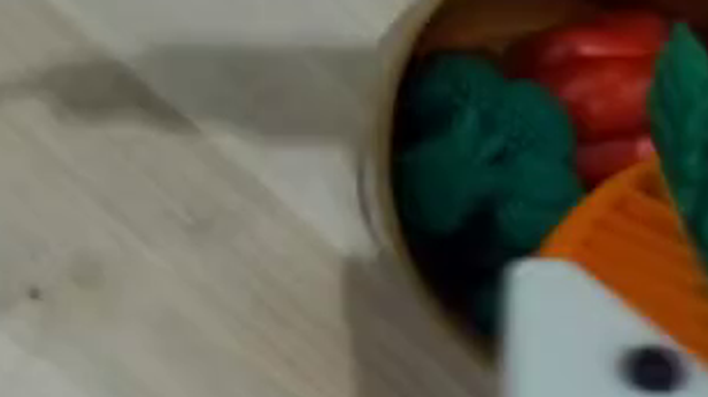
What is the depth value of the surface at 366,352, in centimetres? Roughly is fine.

about 31 centimetres

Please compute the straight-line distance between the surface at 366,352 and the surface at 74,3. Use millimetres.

about 158 millimetres

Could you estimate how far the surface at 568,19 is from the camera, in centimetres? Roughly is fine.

about 29 centimetres

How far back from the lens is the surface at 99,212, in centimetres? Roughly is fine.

about 30 centimetres

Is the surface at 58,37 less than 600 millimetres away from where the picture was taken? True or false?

true

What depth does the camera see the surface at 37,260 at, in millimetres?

about 303 millimetres

